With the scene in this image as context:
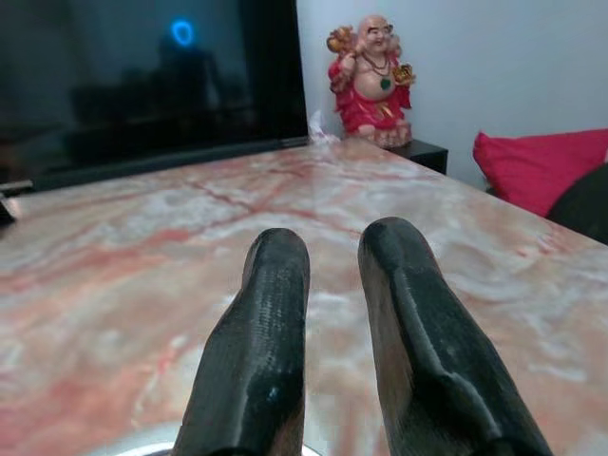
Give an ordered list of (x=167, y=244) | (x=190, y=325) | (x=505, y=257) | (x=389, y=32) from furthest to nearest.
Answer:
(x=389, y=32) > (x=167, y=244) > (x=505, y=257) > (x=190, y=325)

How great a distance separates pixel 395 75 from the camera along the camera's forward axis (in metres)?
1.349

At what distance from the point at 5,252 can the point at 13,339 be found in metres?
0.229

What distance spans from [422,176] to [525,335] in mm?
367

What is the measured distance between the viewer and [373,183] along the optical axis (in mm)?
584

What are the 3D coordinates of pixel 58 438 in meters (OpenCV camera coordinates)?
(-0.149, 0.126, 0.229)

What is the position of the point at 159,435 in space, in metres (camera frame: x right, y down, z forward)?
(-0.071, 0.099, 0.182)

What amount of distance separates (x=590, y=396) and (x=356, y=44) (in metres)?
1.308

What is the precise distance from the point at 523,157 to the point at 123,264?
2.814 feet

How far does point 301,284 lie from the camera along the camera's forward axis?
0.080 meters

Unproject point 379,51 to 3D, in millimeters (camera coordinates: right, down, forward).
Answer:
(250, -610, 1324)

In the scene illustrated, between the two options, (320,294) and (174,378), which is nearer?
(174,378)

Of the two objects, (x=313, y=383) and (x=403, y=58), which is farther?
(x=403, y=58)

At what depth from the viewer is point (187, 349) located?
287 mm

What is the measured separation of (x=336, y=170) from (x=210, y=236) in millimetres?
283

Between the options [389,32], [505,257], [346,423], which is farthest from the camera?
[389,32]

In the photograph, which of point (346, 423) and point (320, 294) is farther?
point (320, 294)

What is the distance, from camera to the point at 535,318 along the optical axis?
0.279 meters

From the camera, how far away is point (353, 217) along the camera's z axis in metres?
0.476

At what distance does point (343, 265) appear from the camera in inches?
14.78

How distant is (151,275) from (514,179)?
800 mm

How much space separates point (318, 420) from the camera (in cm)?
22.2

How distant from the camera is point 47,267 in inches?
17.17
